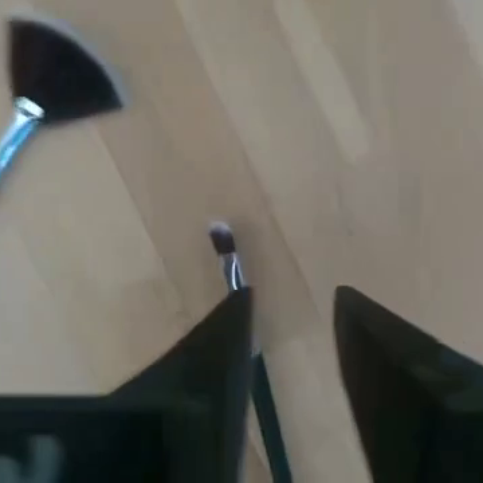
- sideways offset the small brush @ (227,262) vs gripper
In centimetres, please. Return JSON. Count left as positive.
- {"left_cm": 1.9}
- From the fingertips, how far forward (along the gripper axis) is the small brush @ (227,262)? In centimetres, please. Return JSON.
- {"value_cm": 6.7}
